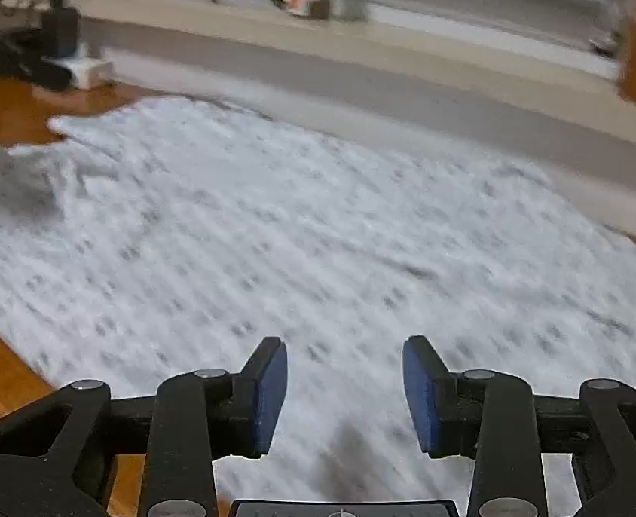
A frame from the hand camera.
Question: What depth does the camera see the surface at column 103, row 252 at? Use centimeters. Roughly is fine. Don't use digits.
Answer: twenty-eight centimetres

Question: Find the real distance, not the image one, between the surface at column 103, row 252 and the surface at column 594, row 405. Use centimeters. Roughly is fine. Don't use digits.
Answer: twenty-six centimetres

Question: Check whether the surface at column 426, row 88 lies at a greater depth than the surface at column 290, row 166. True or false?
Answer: true

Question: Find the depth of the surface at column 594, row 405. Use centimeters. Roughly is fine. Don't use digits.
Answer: eight centimetres

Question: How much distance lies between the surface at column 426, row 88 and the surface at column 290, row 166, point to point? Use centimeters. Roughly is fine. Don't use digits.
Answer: eighteen centimetres

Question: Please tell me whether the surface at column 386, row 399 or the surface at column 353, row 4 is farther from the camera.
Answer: the surface at column 353, row 4

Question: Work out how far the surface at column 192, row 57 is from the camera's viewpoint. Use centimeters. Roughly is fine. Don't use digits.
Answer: sixty-three centimetres

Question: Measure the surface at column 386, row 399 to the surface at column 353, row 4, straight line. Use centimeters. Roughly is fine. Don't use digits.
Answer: forty-four centimetres

